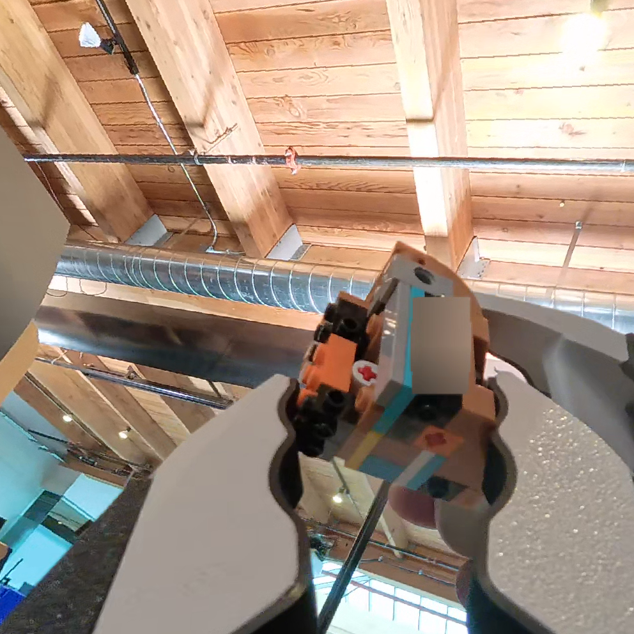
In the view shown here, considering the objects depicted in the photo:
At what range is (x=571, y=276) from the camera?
269.8 cm

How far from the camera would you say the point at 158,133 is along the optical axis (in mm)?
3735

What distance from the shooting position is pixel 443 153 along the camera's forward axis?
2.423 m

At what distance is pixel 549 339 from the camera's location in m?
0.135

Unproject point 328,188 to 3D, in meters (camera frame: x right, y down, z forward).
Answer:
(0.115, -0.732, 3.300)

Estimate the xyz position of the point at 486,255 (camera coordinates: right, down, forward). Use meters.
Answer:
(1.022, -0.352, 3.022)

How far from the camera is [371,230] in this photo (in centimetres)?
332.8

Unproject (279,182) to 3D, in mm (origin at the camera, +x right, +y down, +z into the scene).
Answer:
(-181, -795, 3490)

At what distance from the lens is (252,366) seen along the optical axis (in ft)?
10.961

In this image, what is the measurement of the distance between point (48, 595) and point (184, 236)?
4.242 m

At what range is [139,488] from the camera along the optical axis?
3.60 inches

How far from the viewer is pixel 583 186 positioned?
8.101ft

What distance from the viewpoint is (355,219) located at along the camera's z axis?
3.337 metres
